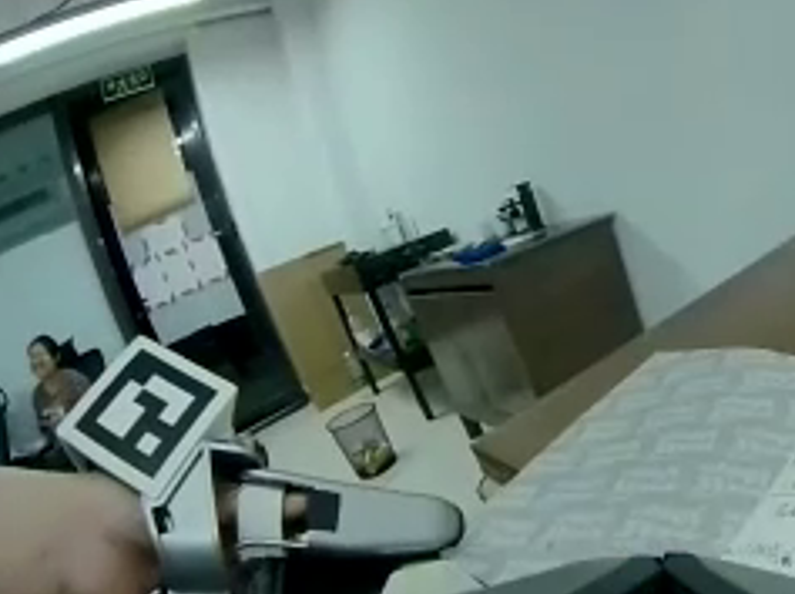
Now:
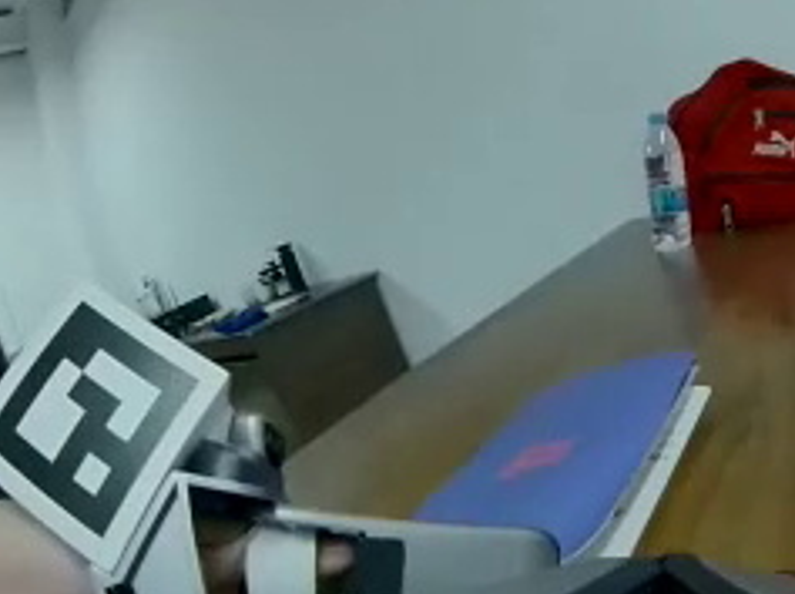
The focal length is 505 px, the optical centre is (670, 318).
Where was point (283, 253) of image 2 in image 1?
[521, 191]
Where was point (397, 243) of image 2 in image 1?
[646, 185]
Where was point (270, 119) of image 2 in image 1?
[511, 61]
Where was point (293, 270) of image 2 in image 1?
[531, 208]
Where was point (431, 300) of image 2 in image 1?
[668, 249]
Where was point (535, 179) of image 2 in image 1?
[791, 120]
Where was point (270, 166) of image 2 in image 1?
[511, 108]
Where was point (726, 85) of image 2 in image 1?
out of view
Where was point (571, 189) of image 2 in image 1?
out of view
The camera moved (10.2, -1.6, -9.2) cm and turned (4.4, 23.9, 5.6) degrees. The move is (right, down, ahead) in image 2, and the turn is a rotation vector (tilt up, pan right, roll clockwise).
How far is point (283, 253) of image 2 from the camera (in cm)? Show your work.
Same point in image 1: (521, 191)
Lens distortion: too large to triangulate
Estimated depth ~ 153.0 cm
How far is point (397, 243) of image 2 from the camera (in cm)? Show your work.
Same point in image 1: (646, 185)
Lens distortion: too large to triangulate
Estimated depth ~ 141.4 cm
